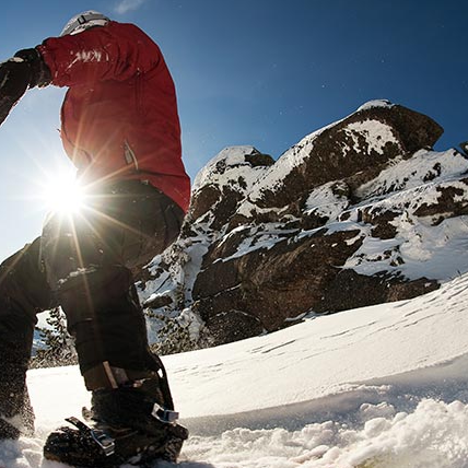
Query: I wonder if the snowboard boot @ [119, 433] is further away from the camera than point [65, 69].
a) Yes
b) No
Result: b
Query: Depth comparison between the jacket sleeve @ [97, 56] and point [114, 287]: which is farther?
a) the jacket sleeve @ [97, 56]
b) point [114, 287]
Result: a
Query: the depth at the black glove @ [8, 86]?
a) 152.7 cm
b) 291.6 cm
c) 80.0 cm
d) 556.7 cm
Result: a
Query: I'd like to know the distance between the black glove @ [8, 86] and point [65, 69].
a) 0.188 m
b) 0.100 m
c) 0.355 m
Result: a
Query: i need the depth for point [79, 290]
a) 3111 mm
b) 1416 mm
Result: b
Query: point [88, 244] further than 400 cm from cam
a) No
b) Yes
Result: a
